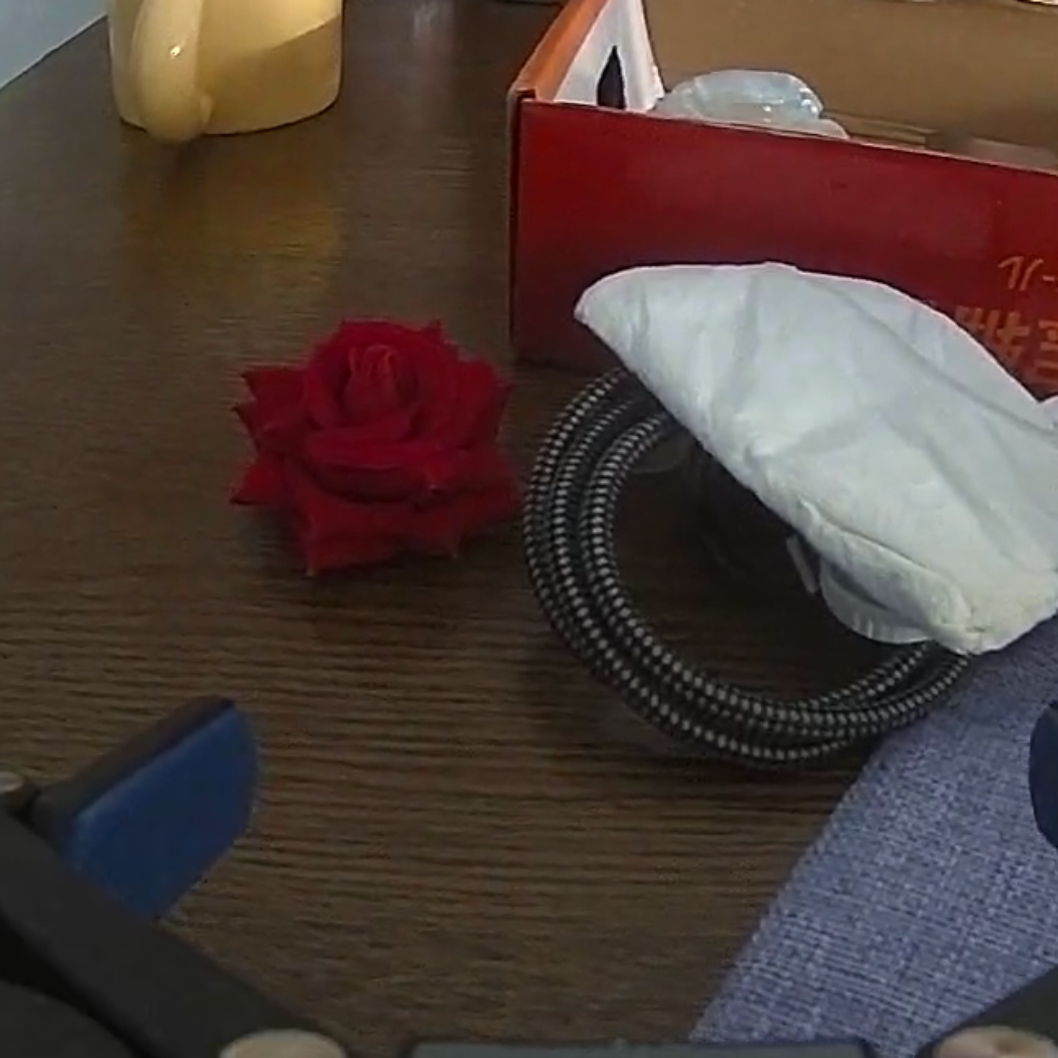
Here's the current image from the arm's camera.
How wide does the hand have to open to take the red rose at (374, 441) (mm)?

It's about 51 mm across.

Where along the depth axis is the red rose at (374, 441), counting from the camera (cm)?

About 23.0 cm from the camera.

